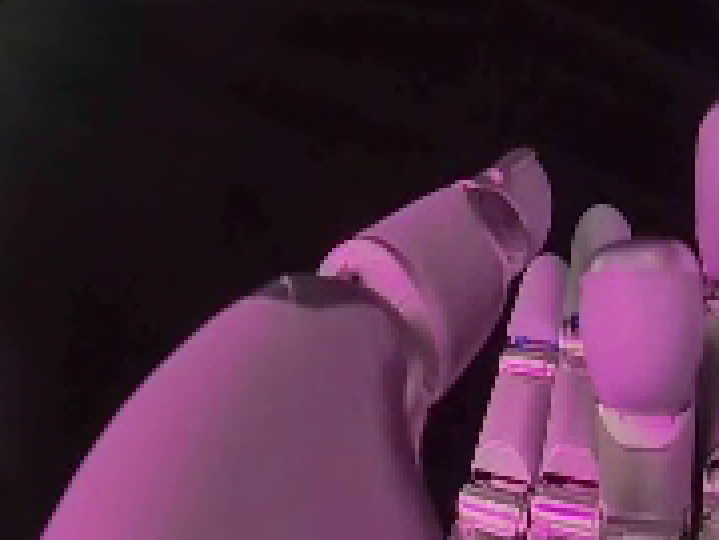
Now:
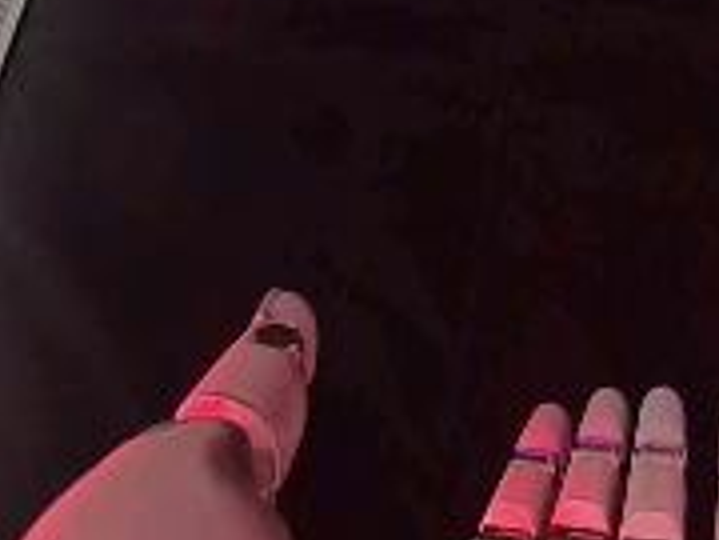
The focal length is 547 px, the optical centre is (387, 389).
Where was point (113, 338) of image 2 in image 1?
[10, 355]
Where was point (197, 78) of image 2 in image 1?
[141, 120]
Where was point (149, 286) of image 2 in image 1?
[54, 313]
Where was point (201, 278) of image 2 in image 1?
[105, 319]
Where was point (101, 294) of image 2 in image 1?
[7, 307]
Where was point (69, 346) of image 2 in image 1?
out of view
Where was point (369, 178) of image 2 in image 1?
[283, 263]
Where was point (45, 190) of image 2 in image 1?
out of view
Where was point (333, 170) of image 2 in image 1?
[250, 247]
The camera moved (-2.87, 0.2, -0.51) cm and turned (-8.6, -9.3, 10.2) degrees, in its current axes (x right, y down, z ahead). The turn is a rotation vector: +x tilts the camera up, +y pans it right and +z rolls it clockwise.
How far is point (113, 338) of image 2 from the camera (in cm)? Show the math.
In image 1: (10, 355)
Lens distortion: too large to triangulate
Depth ≈ 81.2 cm
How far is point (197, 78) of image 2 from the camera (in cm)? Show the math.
In image 1: (141, 120)
Lens distortion: too large to triangulate
Depth ≈ 82.0 cm
